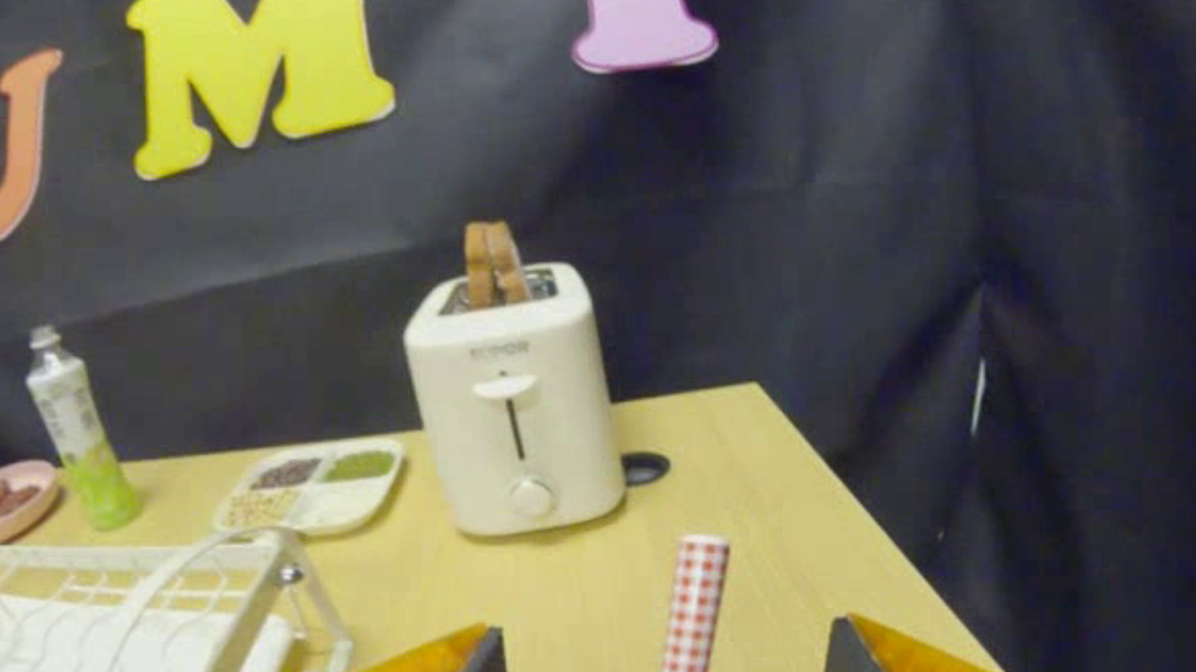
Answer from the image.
Do you know how wide the toaster is? I need it in millimeters. A rough figure will do.

117 millimeters

